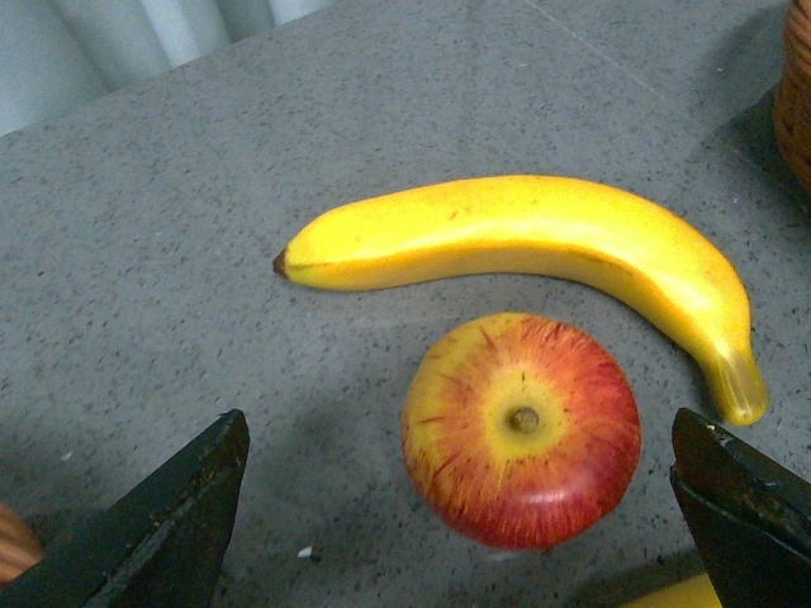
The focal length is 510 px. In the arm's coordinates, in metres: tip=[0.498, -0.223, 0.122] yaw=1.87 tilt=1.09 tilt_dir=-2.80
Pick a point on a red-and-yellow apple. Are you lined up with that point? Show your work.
Red-and-yellow apple: pixel (522, 433)
Where the gripper would land if lowered straight down: (445, 465)
Offset right in the picture ≈ 0.021 m
Offset up in the picture ≈ 0.009 m
Picture right, in the arm's axes = (cos(yaw), sin(yaw)) = (cos(1.87), sin(1.87)) = (-0.295, 0.956)
Picture up, in the arm's axes = (-sin(yaw), cos(yaw)) = (-0.956, -0.295)
Move = offset right × picture right + offset up × picture up = 0.021 × (-0.295, 0.956) + 0.009 × (-0.956, -0.295) = (-0.015, 0.017) m
Goal = tip + move = (0.498, -0.223) + (-0.015, 0.017) = (0.483, -0.206) m
Distance to move = √((-0.015)² + 0.017²) = 0.023 m
Lined up (within 0.02 m)? 0.023 ≥ 0.02, so no
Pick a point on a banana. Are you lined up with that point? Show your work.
Banana: pixel (581, 231)
Where the gripper would land if lowered straight down: (445, 465)
Offset right in the picture ≈ 0.056 m
Offset up in the picture ≈ 0.097 m
Picture right, in the arm's axes = (cos(yaw), sin(yaw)) = (cos(1.87), sin(1.87)) = (-0.295, 0.956)
Picture up, in the arm's axes = (-sin(yaw), cos(yaw)) = (-0.956, -0.295)
Move = offset right × picture right + offset up × picture up = 0.056 × (-0.295, 0.956) + 0.097 × (-0.956, -0.295) = (-0.109, 0.025) m
Goal = tip + move = (0.498, -0.223) + (-0.109, 0.025) = (0.389, -0.198) m
Distance to move = √((-0.109)² + 0.025²) = 0.112 m
Lined up (within 0.02 m)? 0.112 ≥ 0.02, so no
